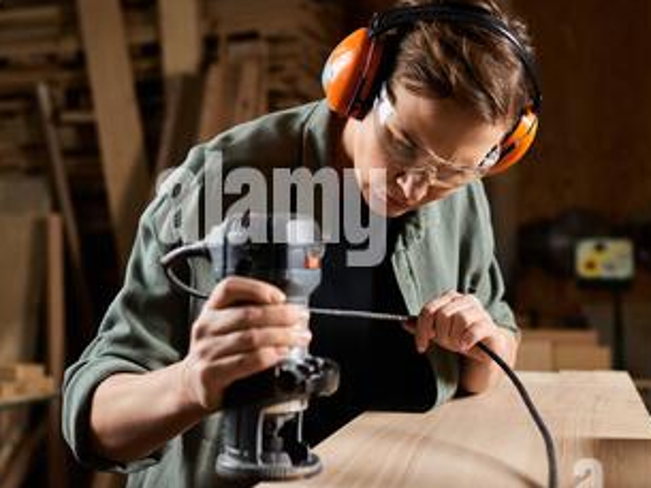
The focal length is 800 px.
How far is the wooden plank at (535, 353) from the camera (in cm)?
233.2
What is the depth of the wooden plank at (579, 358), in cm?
242.0
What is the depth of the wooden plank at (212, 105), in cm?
328.3
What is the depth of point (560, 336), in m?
2.82
